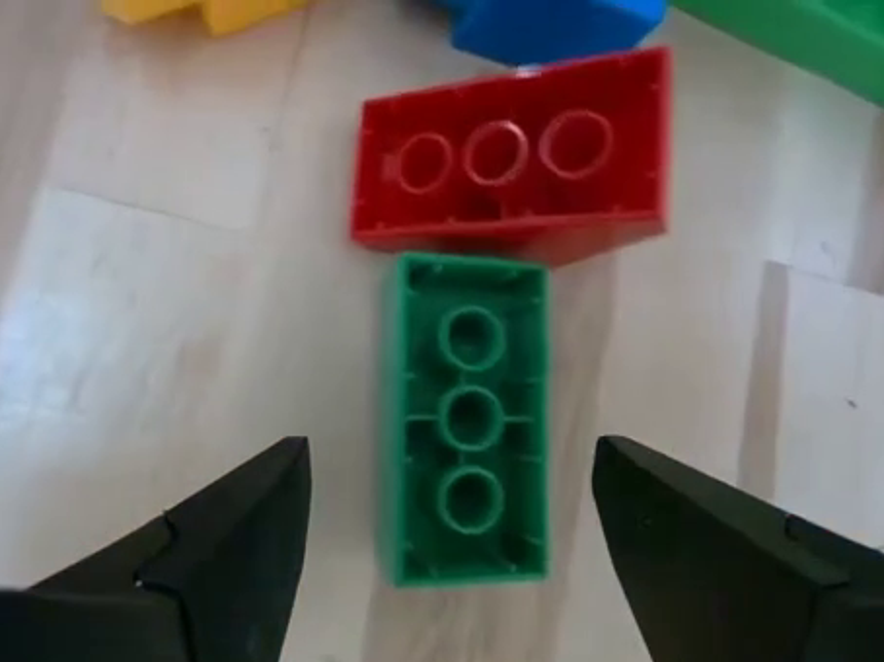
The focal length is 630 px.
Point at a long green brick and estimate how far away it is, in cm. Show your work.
Position in the image: (464, 514)
Endpoints: (464, 257), (464, 583)
Size in the image = 583 - 257 = 326 px
Actual size ≈ 6.3 cm
Distance from the camera = focal length * actual size / size in the image = 630 * 6.3 / 326 = 12.2 cm
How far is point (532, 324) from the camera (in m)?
0.131
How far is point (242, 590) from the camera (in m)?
0.071
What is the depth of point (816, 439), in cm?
17.1
